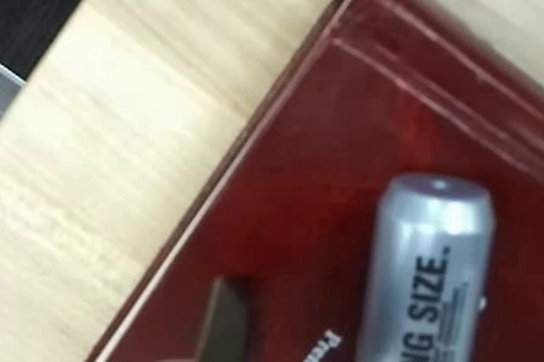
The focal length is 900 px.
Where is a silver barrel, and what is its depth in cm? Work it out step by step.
Position in the image: (437, 213)
Endpoints: (361, 327), (472, 345)
Size in pixels = sqrt((472 - 361)^2 + (345 - 327)^2) = 112 px
Physical size: about 2.0 cm
Depth = focal length * physical size / size in pixels = 900 * 2.0 / 112 = 16.1 cm
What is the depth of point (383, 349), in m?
0.159
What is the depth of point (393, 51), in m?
0.159
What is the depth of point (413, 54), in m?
0.160
